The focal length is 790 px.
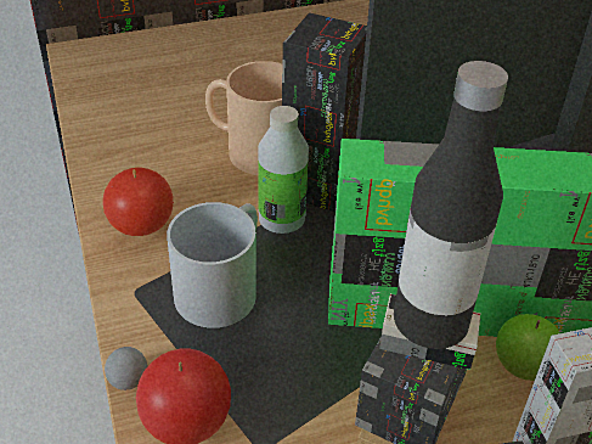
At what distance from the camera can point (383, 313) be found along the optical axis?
2.636ft

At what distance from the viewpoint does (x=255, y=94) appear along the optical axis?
3.303ft

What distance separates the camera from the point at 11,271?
5.703ft

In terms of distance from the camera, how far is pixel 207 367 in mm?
692

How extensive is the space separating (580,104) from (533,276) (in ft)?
0.791

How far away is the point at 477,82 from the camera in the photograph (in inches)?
18.71

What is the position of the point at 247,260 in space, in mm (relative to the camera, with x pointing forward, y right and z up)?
(774, -48, -38)

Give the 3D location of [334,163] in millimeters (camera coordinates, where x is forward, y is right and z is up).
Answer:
(894, 44, 66)

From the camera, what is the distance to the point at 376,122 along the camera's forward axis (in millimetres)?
793

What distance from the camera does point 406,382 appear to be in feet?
2.084

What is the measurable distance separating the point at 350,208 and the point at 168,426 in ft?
0.798

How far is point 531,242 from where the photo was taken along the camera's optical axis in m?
0.723

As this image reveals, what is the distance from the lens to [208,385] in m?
0.682

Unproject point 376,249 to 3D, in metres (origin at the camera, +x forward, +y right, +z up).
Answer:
(0.742, 0.075, -0.026)
